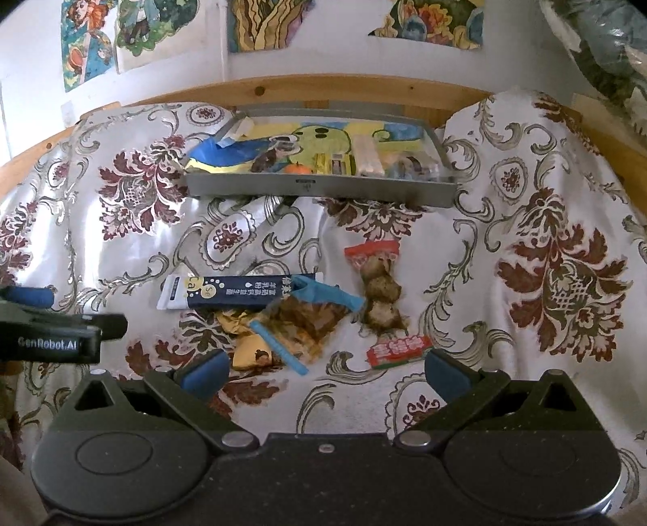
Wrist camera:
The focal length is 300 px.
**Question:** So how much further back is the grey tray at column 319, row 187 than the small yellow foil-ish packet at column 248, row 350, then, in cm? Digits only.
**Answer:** 9.1

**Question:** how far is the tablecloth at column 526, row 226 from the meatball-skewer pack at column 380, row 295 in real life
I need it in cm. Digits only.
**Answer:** 16.2

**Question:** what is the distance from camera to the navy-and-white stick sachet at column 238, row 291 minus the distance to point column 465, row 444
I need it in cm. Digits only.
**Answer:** 24.7

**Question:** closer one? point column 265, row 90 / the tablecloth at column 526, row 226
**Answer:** tablecloth at column 526, row 226

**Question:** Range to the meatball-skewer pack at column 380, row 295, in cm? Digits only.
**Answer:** 29.1

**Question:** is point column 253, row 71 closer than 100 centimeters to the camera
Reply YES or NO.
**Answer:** YES

